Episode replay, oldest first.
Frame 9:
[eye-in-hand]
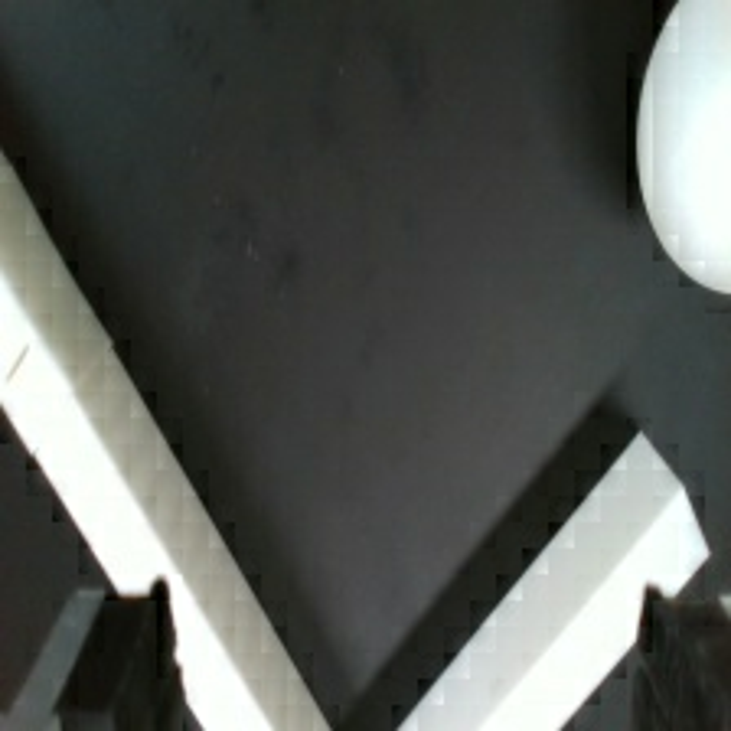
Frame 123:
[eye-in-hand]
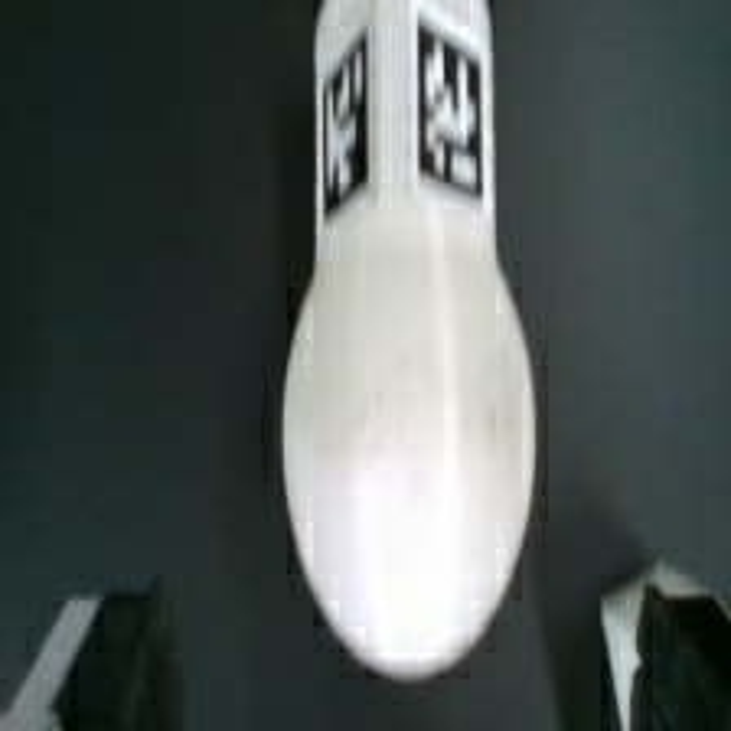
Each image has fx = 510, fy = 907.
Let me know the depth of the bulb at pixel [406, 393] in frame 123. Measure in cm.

It's about 10.0 centimeters away.

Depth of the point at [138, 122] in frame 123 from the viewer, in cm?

About 15.7 centimeters.

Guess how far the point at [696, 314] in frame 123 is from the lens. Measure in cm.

I'd estimate 16.5 centimeters.

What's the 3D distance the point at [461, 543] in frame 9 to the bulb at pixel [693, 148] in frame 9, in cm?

Around 12.1 centimeters.

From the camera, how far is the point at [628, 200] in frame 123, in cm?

The depth is 16.5 centimeters.

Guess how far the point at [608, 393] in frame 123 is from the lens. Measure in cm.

Approximately 16.3 centimeters.

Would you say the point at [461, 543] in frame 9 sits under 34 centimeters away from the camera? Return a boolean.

True

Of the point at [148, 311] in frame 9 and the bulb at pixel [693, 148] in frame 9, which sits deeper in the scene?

The farther one is the point at [148, 311] in frame 9.

